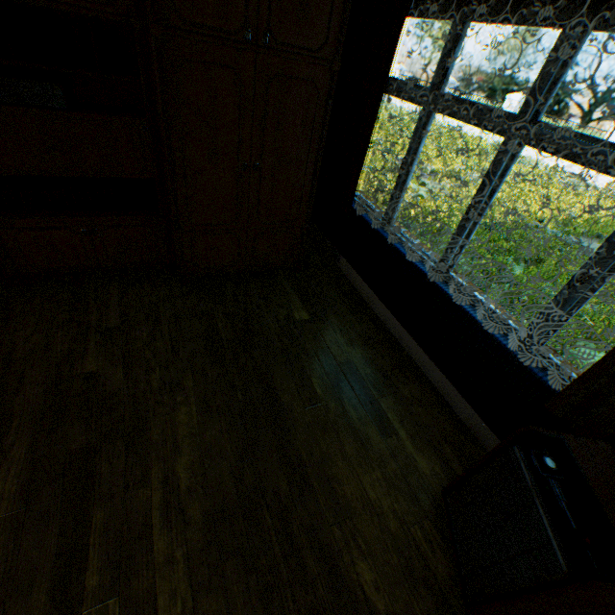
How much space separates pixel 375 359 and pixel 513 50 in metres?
68.0

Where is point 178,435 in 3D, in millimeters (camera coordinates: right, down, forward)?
(-865, 859, 2059)

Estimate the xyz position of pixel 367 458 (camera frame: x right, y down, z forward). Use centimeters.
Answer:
(42, 107, 216)

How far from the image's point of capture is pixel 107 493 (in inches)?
69.1

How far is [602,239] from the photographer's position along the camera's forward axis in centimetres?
807

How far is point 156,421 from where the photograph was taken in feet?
6.91

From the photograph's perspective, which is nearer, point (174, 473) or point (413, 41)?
point (174, 473)

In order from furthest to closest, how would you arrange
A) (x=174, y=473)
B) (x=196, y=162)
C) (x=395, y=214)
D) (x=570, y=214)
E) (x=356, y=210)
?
(x=570, y=214), (x=356, y=210), (x=395, y=214), (x=196, y=162), (x=174, y=473)

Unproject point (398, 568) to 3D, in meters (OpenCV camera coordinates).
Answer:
(0.51, 1.47, 1.73)

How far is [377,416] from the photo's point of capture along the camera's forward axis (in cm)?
243

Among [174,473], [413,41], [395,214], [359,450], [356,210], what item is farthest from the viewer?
[413,41]

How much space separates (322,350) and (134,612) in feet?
6.54

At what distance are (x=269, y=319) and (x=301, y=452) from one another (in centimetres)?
132

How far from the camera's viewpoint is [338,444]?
2207 millimetres

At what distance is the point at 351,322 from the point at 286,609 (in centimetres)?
223

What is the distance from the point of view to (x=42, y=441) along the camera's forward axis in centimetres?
189

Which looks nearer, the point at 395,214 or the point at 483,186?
the point at 483,186

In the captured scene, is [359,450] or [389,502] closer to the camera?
[389,502]

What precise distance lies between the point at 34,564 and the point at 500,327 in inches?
120

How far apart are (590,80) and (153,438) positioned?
7067 cm

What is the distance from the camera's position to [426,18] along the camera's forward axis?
2477 millimetres

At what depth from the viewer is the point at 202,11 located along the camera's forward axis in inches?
77.4

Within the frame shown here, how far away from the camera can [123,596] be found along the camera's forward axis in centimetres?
146
